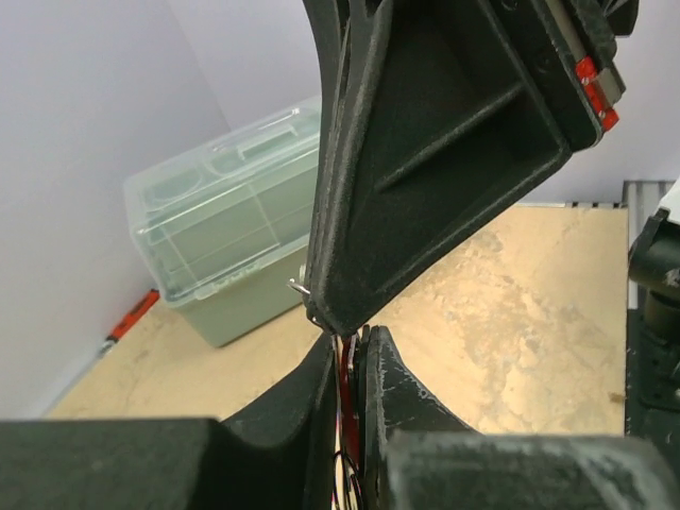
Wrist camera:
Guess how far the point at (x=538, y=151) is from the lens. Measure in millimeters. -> Somewhere near 120 millimeters.
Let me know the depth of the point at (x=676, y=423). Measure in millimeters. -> It's about 386 millimeters away.
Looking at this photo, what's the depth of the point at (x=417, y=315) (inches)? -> That's 23 inches.
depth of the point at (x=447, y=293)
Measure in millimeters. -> Roughly 606 millimeters from the viewpoint.
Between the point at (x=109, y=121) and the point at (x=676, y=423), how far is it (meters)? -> Estimated: 0.85 meters.
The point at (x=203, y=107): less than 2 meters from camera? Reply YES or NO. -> YES
